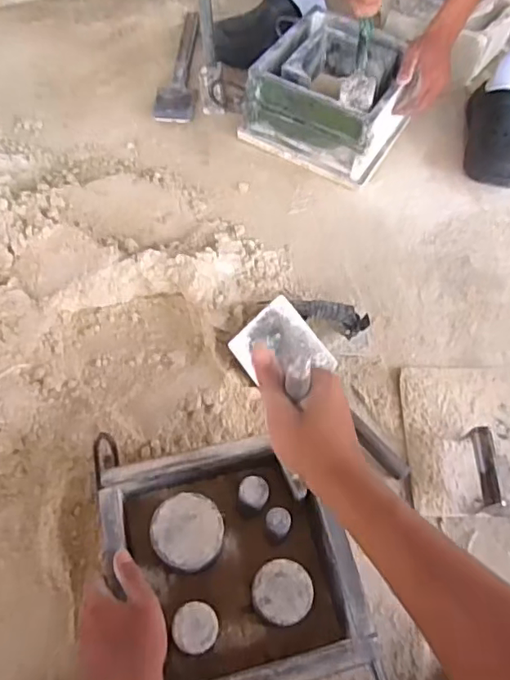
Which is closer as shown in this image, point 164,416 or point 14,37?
point 164,416

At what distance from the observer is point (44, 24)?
118.0 cm

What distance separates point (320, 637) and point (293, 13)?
39.97 inches

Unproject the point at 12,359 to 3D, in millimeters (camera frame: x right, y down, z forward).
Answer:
(-324, 26, 743)

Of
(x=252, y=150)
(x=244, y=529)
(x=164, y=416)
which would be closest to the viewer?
(x=244, y=529)

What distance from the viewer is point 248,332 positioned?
744mm

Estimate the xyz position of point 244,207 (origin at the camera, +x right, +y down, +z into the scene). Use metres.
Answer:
(-0.017, -0.219, 0.921)

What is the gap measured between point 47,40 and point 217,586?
1.12 meters

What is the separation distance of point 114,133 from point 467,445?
31.70 inches

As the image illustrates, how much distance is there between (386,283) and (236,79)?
47.1cm

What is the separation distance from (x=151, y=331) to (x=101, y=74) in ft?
1.97

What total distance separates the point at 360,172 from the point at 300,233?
0.14m

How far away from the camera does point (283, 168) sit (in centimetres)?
94.8

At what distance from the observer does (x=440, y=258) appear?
35.46 inches

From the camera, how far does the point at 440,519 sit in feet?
2.33

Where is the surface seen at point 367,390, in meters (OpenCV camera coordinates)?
(0.159, 0.071, 0.789)

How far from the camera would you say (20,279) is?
0.80 metres

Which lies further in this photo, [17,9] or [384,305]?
[17,9]

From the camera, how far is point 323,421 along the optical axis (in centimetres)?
43.2

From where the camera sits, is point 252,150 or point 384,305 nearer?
point 384,305

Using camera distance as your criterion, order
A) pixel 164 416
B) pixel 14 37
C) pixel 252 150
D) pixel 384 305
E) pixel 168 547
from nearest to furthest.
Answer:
pixel 168 547, pixel 164 416, pixel 384 305, pixel 252 150, pixel 14 37

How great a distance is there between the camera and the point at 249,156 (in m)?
0.96

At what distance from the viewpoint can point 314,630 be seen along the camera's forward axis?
1.955 feet
